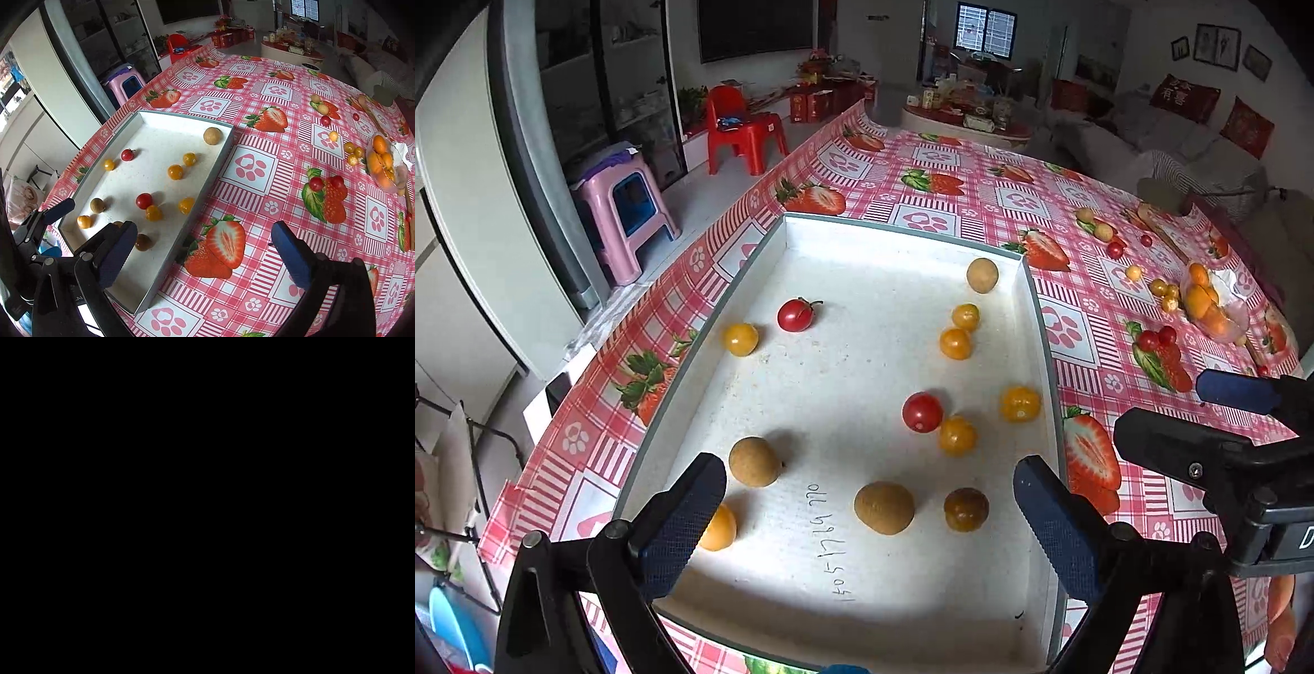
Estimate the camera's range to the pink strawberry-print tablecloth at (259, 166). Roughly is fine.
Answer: Roughly 23 centimeters
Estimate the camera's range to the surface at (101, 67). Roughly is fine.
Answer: Roughly 105 centimeters
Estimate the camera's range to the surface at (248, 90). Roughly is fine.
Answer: Roughly 34 centimeters
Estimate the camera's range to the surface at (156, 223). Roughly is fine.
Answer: Roughly 20 centimeters
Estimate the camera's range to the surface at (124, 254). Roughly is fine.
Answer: Roughly 8 centimeters
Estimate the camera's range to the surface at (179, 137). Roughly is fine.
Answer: Roughly 28 centimeters
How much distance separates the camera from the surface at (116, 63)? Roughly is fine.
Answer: Roughly 116 centimeters
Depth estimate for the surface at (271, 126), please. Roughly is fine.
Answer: Roughly 26 centimeters
